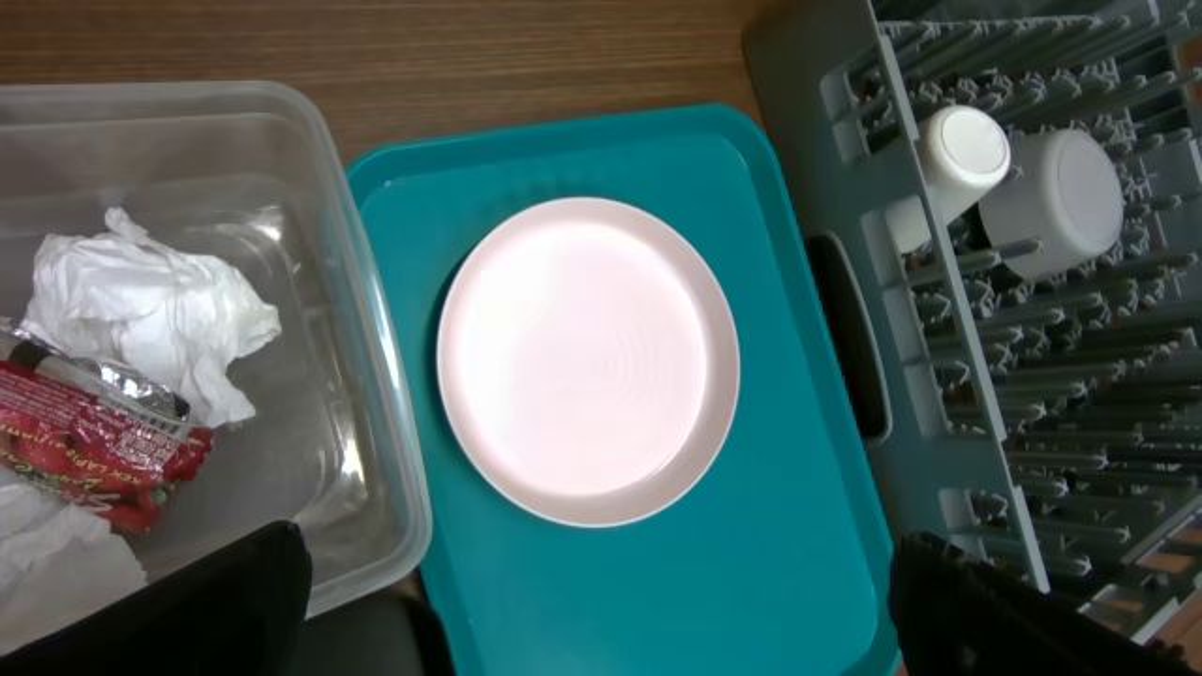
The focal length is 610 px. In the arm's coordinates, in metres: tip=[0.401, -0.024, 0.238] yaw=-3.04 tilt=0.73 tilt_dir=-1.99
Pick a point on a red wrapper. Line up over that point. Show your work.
Red wrapper: pixel (102, 451)
Going straight down, the gripper lands at: (439, 486)
Offset right in the image ≈ -0.117 m
Offset up in the image ≈ 0.011 m
Image right, in the arm's axes = (cos(yaw), sin(yaw)) = (cos(-3.04), sin(-3.04)) = (-0.995, -0.101)
Image up, in the arm's axes = (-sin(yaw), cos(yaw)) = (0.101, -0.995)
Move = offset right · image right + offset up · image up = -0.117 · (-0.995, -0.101) + 0.011 · (0.101, -0.995) = (0.118, 0.001) m
Target = tip + move = (0.401, -0.024) + (0.118, 0.001) = (0.519, -0.023) m
Length of the move = √(0.118² + 0.001²) = 0.118 m
Lined up before moving (within 0.02 m)? 0.118 ≥ 0.02, so no
